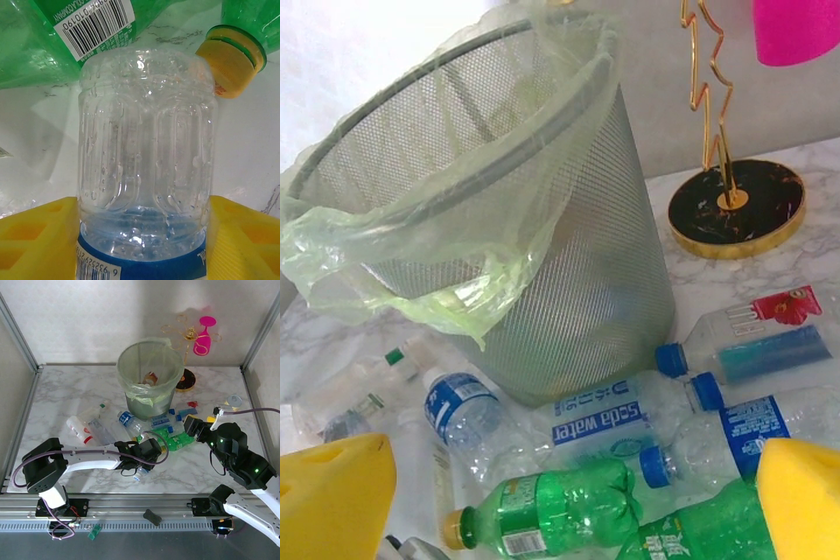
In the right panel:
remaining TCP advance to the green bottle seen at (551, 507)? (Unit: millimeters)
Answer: Moving straight along its axis, the tool tip reaches the level of the green bottle seen at (551, 507) after 169 millimetres.
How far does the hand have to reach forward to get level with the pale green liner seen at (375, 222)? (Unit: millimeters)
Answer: The axial distance from the jaws to the pale green liner seen at (375, 222) is 152 millimetres.
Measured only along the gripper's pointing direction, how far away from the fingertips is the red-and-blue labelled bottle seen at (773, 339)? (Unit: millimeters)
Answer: The gripper's remaining advance to be level with the red-and-blue labelled bottle seen at (773, 339) is 256 millimetres.
